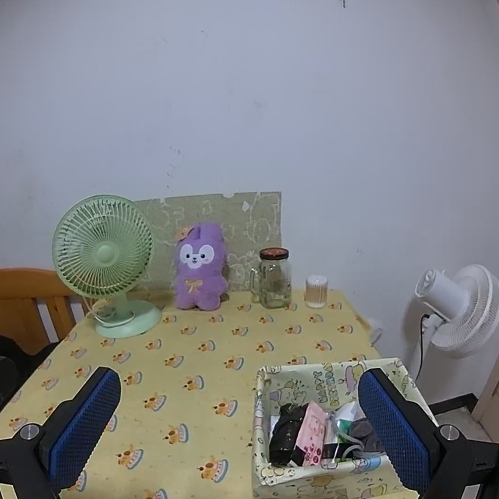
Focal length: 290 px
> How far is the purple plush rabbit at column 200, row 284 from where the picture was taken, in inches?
27.5in
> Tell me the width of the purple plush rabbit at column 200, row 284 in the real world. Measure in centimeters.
12.0cm
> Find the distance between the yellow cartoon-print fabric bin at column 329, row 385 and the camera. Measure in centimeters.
34.6cm
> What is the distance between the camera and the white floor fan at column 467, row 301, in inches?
23.8in
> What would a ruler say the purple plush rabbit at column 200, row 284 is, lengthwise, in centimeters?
22.2cm
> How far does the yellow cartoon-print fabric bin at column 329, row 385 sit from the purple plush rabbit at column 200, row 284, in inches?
17.1in
